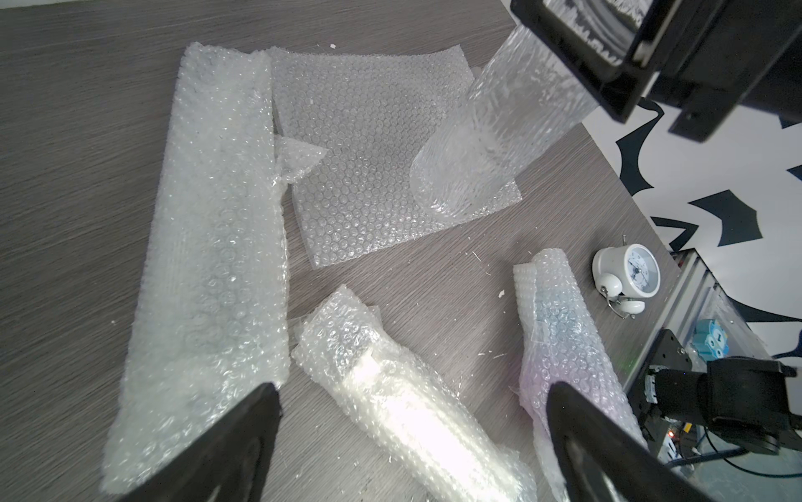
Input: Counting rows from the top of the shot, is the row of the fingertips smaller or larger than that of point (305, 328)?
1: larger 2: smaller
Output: 1: larger
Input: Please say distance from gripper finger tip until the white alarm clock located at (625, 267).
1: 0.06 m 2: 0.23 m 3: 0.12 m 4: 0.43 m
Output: 4: 0.43 m
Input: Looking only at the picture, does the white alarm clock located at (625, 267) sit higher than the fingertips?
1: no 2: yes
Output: 2: yes
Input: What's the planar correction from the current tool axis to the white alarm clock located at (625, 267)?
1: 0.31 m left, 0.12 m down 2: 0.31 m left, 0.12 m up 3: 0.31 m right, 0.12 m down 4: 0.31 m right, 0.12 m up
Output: 3: 0.31 m right, 0.12 m down
